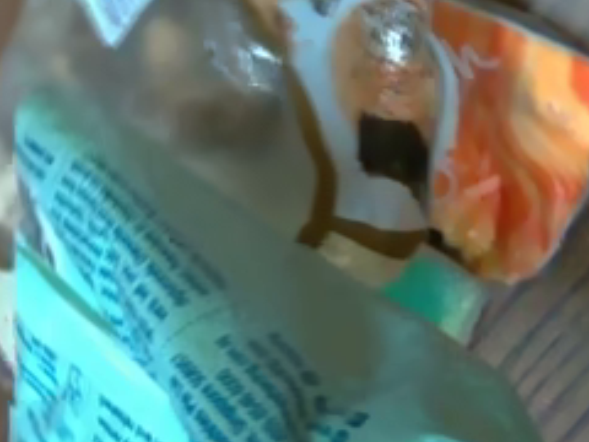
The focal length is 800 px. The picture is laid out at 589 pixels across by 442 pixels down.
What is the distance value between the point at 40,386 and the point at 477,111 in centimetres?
9.8

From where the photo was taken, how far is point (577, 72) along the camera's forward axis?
0.155m

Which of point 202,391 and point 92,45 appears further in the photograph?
point 92,45

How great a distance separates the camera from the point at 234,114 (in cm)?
16.5

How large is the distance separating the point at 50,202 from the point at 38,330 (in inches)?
0.79

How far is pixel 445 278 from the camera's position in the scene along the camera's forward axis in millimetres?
174

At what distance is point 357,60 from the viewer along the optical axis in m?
0.154

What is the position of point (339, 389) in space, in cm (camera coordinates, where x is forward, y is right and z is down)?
(7.9, 0.5, 1.7)

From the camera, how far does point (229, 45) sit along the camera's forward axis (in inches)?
6.51

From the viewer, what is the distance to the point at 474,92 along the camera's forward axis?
16.1 centimetres

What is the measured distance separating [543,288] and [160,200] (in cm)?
12.3

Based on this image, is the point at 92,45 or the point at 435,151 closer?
the point at 435,151

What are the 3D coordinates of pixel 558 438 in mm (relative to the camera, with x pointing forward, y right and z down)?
(202, 68, 56)

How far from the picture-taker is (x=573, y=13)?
0.590ft

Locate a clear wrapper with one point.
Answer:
(180,42)

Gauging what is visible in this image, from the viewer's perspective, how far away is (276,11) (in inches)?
6.30

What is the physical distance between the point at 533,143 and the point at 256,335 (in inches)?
3.82

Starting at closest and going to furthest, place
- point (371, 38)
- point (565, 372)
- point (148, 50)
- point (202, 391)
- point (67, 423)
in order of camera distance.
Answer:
point (202, 391), point (67, 423), point (371, 38), point (148, 50), point (565, 372)

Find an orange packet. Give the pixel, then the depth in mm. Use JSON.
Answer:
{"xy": [514, 138], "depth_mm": 162}
